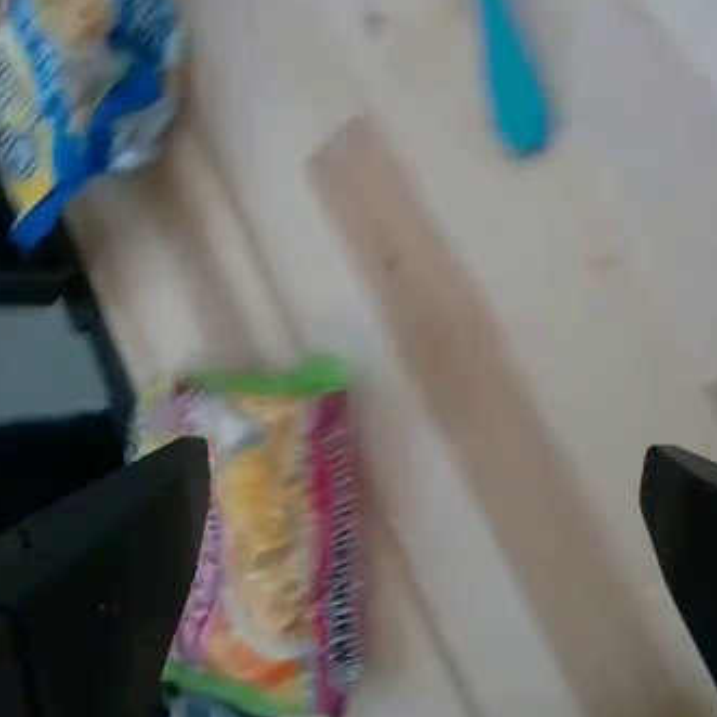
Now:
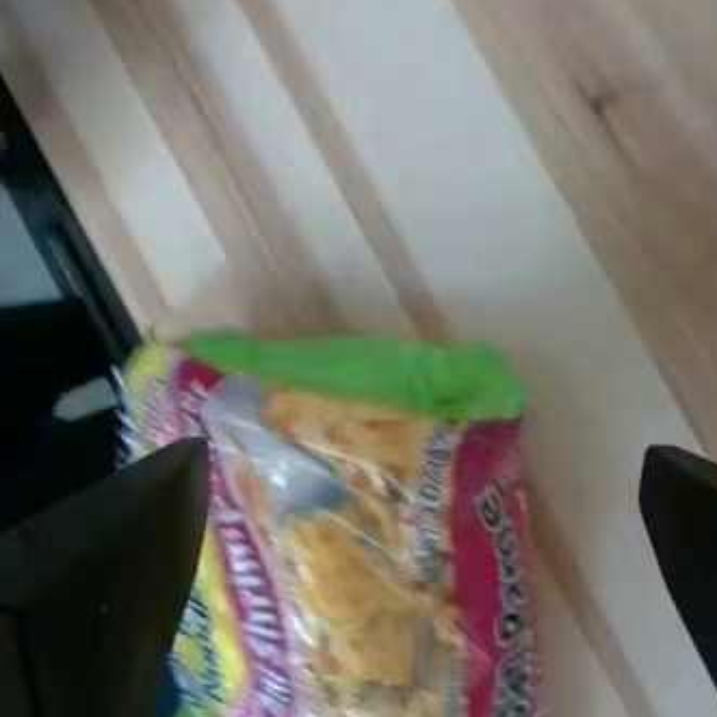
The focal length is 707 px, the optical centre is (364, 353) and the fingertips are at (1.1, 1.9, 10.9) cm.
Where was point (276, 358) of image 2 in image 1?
[231, 379]
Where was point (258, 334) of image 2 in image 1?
[222, 373]
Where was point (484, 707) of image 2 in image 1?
[324, 559]
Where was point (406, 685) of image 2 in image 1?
[283, 548]
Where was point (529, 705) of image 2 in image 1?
[350, 571]
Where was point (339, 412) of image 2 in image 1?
[261, 396]
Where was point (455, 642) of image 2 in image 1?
[308, 519]
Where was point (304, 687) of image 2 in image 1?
[226, 568]
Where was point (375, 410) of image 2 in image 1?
[280, 395]
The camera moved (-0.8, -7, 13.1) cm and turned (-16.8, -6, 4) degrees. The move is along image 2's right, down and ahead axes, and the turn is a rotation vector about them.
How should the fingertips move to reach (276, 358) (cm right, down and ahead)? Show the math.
In image 1: (231, 379)
Lens distortion: small
With the camera's turn undone = (231, 379) rotated by (16.8, 6, -4) degrees = (299, 176)
Shift in y = 176 - 358 = -182 px
Pixels from centre = 176 - 353 = -177 px
Depth = (focal length * move down - pixels from centre * move ahead) / shift = (707 * (-7) - (-177) * 13.1) / (-182) = (-4949 - (-2318.7)) / (-182) = -2630.3 / (-182) = 14.5 cm
Right of the camera = (x - centre x) * depth / focal length = (276 - 364) * 14.5 / 707 = -1.8 cm
Down from the camera = (y - centre y) * depth / focal length = (358 - 353) * 14.5 / 707 = 0.1 cm
Offset = (right, down, depth) - fingertips = (-1.8, 0.1, 14.5) - (1.1, 1.9, 10.9) = (-2.9, -1.8, 3.6) cm
Is that point where the fingertips would close? no
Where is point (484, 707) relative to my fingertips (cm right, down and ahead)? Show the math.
In image 1: (324, 559)
Lens distortion: small
With the camera's turn undone = (324, 559) rotated by (16.8, 6, -4) degrees = (405, 346)
Shift in y = 346 - 707 = -361 px
Pixels from centre = 346 - 353 = -7 px
Depth = (focal length * move down - pixels from centre * move ahead) / shift = (707 * (-7) - (-7) * 13.1) / (-361) = (-4949 - (-91.7)) / (-361) = -4857.3 / (-361) = 13.5 cm
Right of the camera = (x - centre x) * depth / focal length = (484 - 364) * 13.5 / 707 = 2.3 cm
Down from the camera = (y - centre y) * depth / focal length = (707 - 353) * 13.5 / 707 = 6.8 cm
Offset = (right, down, depth) - fingertips = (2.3, 6.8, 13.5) - (1.1, 1.9, 10.9) = (1.2, 4.9, 2.6) cm
Is that point where the fingertips would close? no
